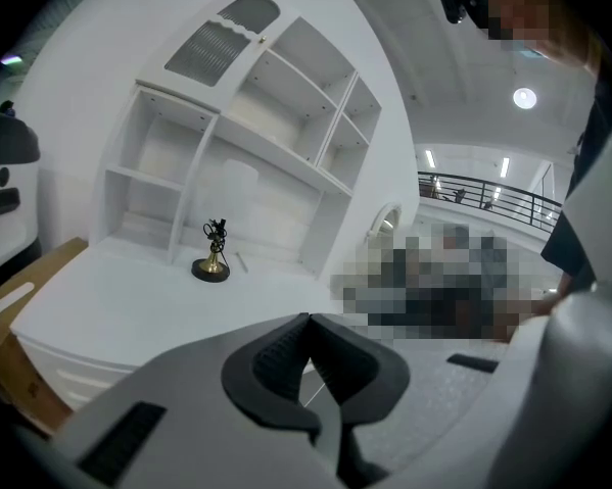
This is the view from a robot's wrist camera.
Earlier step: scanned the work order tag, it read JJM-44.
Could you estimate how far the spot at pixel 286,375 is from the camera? 0.076 m.
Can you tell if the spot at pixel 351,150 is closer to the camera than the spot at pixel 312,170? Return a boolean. False
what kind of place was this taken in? It's a bright indoor space with white walls and a railed upper level in the background.
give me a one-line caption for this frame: A black gripper points toward a white desk with built-in shelves and a small lamp on it.
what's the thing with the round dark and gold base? It looks like a small table lamp with a white shade.
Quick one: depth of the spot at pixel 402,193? 1.588 m.
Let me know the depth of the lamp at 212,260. 0.479 m.
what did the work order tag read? JJM-44
